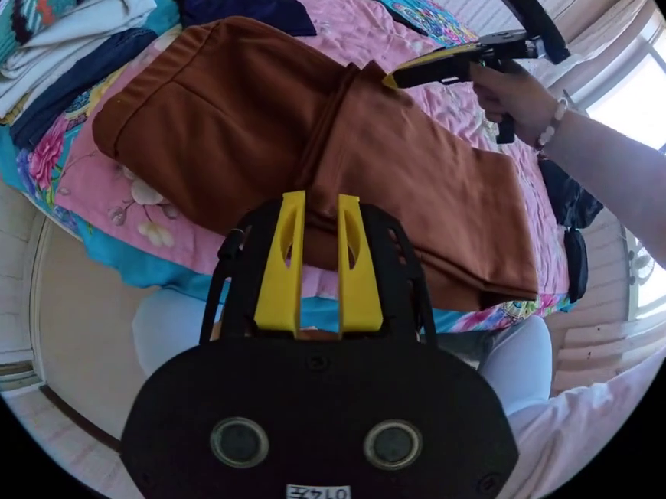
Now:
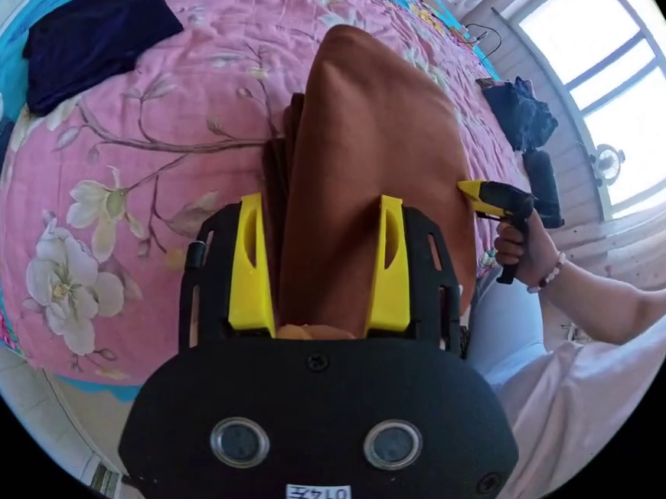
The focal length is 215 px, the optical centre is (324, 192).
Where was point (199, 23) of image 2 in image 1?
[328, 35]
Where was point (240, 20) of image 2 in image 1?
[356, 43]
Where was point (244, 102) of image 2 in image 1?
hidden
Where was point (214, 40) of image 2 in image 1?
[338, 50]
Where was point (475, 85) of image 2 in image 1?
[533, 154]
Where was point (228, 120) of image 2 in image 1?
hidden
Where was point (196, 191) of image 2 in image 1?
hidden
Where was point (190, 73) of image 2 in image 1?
hidden
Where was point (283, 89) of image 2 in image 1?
hidden
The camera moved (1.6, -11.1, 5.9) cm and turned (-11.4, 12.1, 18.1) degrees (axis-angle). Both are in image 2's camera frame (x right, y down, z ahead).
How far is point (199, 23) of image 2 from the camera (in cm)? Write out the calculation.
Match in image 1: (328, 35)
Lens distortion: too large to triangulate
Depth by eye ≈ 24.4 cm
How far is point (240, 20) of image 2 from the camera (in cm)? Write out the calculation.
Match in image 1: (356, 43)
Lens distortion: too large to triangulate
Depth by eye ≈ 27.6 cm
